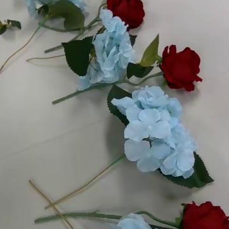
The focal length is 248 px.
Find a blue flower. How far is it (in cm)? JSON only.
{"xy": [155, 129], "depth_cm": 34.8}
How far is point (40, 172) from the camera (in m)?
0.46
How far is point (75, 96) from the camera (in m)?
0.53
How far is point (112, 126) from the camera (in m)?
0.47
